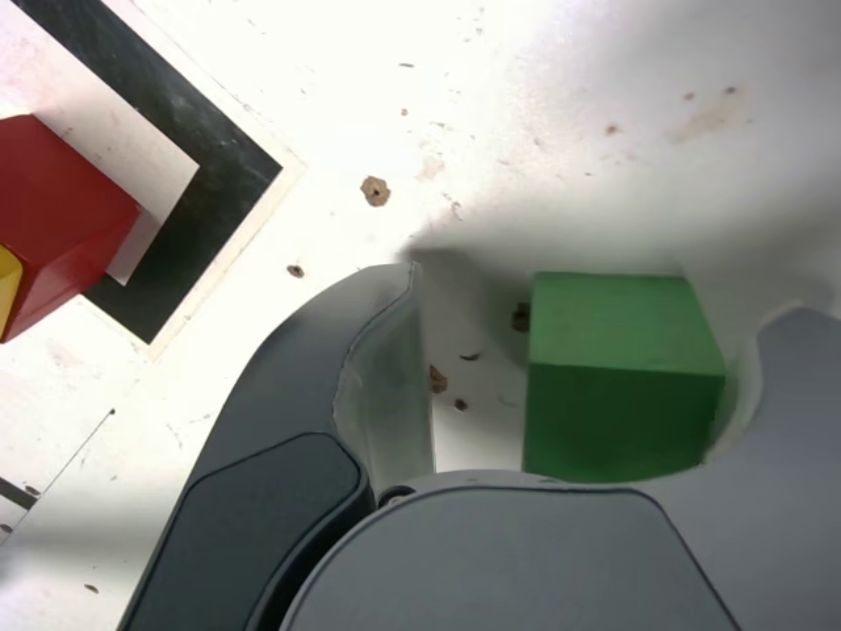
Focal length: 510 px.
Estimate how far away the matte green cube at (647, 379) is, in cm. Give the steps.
Real size ≈ 3.9 cm
Endpoints: (529, 376), (726, 381)
Size in pixels = sqrt((726 - 529)^2 + (381 - 376)^2) = 197 px
Depth = focal length * real size / size in pixels = 510 * 3.9 / 197 = 10.1 cm
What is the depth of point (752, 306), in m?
0.133
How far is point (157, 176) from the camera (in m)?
0.151
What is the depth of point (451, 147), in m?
0.128
